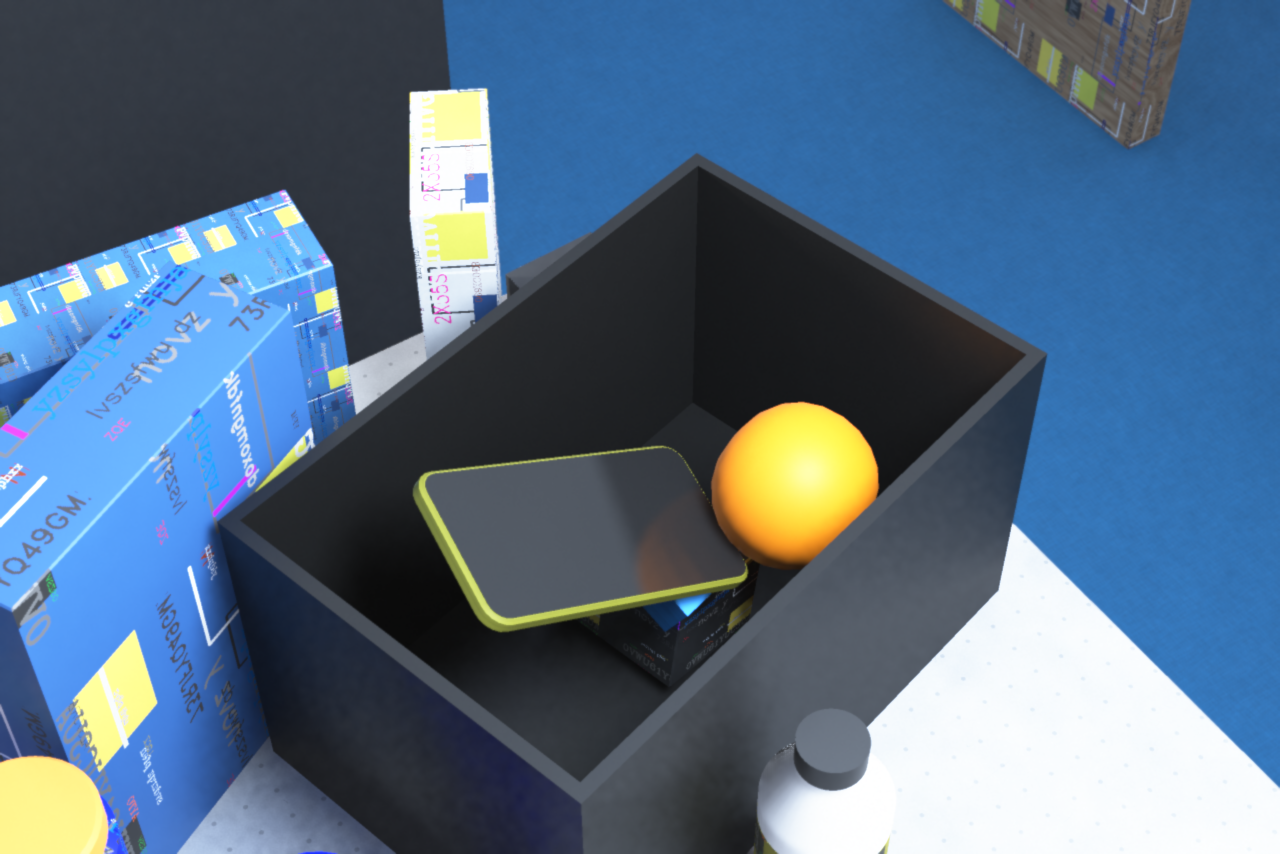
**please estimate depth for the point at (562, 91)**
2753 mm

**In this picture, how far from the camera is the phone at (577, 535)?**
884 mm

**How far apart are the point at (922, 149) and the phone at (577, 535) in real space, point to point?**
1875 mm

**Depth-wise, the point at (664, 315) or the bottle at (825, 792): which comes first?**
the bottle at (825, 792)

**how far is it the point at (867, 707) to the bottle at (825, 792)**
146 mm

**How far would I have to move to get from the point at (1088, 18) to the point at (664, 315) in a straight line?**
1733 mm

